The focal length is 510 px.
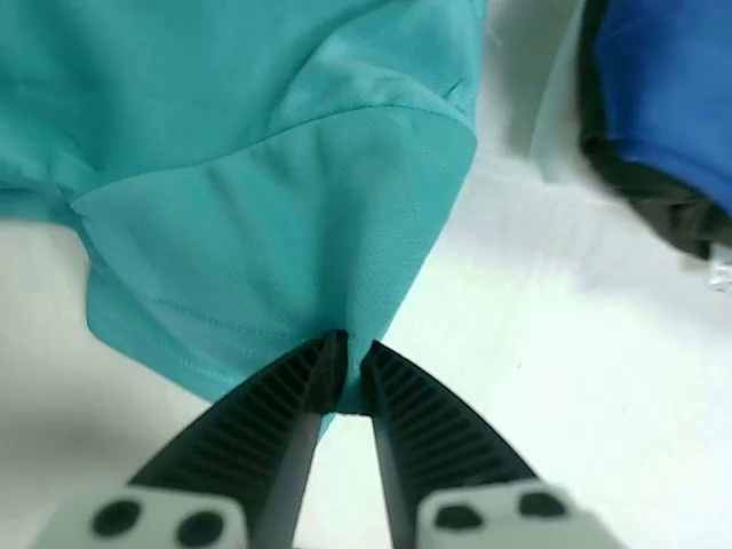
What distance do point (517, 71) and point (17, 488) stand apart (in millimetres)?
295

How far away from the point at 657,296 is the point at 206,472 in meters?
0.220

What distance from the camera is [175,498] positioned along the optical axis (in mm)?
75

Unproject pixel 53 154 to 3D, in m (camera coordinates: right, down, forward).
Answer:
(-0.128, -0.047, 0.203)

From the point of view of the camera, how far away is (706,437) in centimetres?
25.1

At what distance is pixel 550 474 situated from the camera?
25.1cm

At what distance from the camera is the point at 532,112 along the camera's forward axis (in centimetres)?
22.4

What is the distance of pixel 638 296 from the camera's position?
0.238 metres

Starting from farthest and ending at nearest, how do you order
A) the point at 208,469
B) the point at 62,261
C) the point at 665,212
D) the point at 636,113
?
the point at 62,261 > the point at 665,212 > the point at 636,113 > the point at 208,469

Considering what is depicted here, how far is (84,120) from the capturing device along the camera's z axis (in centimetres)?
20.6

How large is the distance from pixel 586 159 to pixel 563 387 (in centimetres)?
11.0

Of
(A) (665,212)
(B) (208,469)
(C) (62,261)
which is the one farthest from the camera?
(C) (62,261)

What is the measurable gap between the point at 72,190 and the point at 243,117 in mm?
72

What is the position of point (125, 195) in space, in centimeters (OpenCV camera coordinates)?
(-9.6, -3.0, 19.6)

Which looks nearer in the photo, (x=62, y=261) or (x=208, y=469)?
(x=208, y=469)

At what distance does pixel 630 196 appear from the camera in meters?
0.173

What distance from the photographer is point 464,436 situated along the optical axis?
96 millimetres

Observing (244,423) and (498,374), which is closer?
(244,423)

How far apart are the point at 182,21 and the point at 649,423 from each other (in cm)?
27.1

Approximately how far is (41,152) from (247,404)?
0.162 m

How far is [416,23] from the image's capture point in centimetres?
19.6

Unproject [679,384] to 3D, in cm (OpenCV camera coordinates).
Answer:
(14.3, 5.2, 24.6)

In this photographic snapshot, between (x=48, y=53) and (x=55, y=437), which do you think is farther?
(x=55, y=437)
